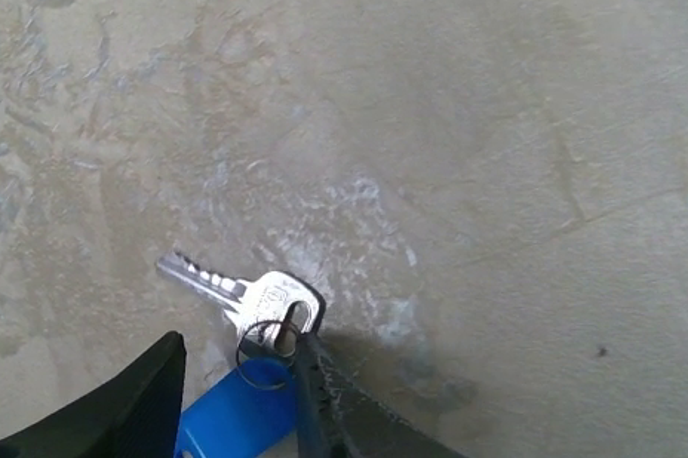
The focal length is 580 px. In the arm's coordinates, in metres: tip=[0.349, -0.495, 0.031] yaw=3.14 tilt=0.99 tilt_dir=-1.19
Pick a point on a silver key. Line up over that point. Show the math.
Silver key: pixel (276, 298)
Going straight down, the gripper lands at: (263, 345)
Offset right in the picture ~ 0.004 m
Offset up in the picture ~ 0.013 m
Picture right, in the arm's axes = (cos(yaw), sin(yaw)) = (cos(3.14), sin(3.14)) = (-1.000, 0.002)
Picture up, in the arm's axes = (-sin(yaw), cos(yaw)) = (-0.002, -1.000)
Move = offset right * picture right + offset up * picture up = 0.004 * (-1.000, 0.002) + 0.013 * (-0.002, -1.000) = (-0.004, -0.013) m
Target = tip + move = (0.349, -0.495) + (-0.004, -0.013) = (0.345, -0.508) m
Distance to move = sqrt((-0.004)**2 + (-0.013)**2) = 0.014 m
Lined up before moving (within 0.02 m)? 0.014 < 0.02, so yes
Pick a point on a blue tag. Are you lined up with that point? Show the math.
Blue tag: pixel (237, 421)
Going straight down, the gripper lands at: (263, 345)
Offset right in the picture ~ -0.001 m
Offset up in the picture ~ -0.019 m
Picture right, in the arm's axes = (cos(yaw), sin(yaw)) = (cos(3.14), sin(3.14)) = (-1.000, 0.002)
Picture up, in the arm's axes = (-sin(yaw), cos(yaw)) = (-0.002, -1.000)
Move = offset right * picture right + offset up * picture up = -0.001 * (-1.000, 0.002) + (-0.019) * (-0.002, -1.000) = (0.001, 0.019) m
Target = tip + move = (0.349, -0.495) + (0.001, 0.019) = (0.350, -0.476) m
Distance to move = sqrt(0.001**2 + 0.019**2) = 0.019 m
Lined up (within 0.02 m)? 0.019 < 0.02, so yes
